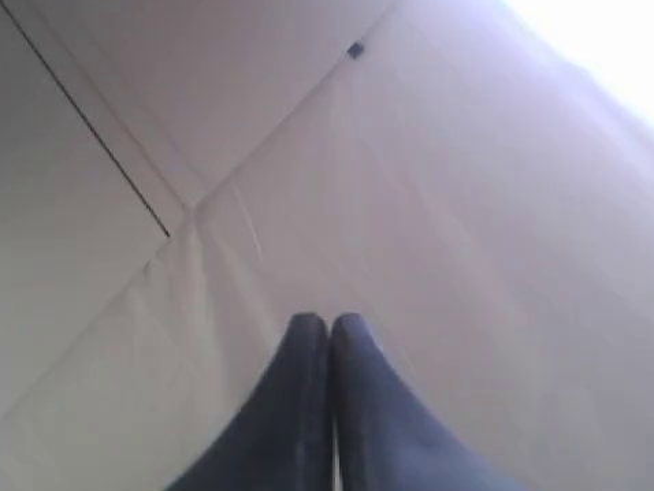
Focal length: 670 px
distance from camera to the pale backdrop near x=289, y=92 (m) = 0.482
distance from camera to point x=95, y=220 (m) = 0.522
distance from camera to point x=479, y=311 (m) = 0.406
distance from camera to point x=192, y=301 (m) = 0.473
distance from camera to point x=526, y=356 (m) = 0.393
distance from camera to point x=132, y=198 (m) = 0.513
